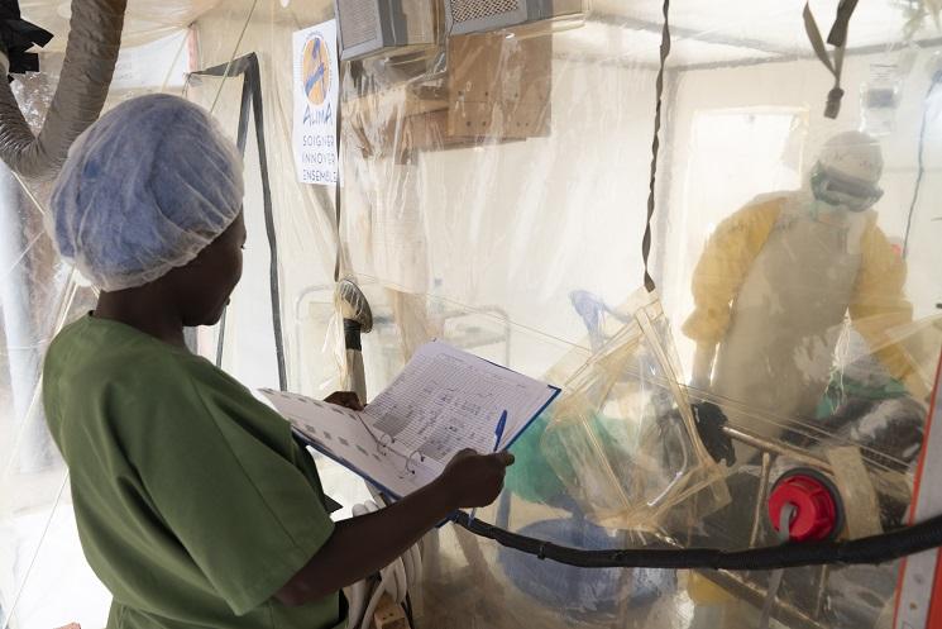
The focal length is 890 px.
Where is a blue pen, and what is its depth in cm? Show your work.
Location: (496, 447)
Opposite edges: (469, 523), (505, 410)
Apparent size = √((505 − 469)² + (523 − 410)²) = 119 px
True size ≈ 16.0 cm
Depth = focal length × true size / apparent size = 890 × 16.0 / 119 = 119.7 cm
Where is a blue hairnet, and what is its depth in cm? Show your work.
Location: (144, 191)
Opposite edges: (76, 265), (215, 123)
Apparent size = √((215 − 76)² + (265 − 123)²) = 199 px
True size ≈ 22.7 cm
Depth = focal length × true size / apparent size = 890 × 22.7 / 199 = 101.5 cm
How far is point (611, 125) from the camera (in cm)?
137.9
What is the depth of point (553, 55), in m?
1.474
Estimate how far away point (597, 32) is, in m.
1.395
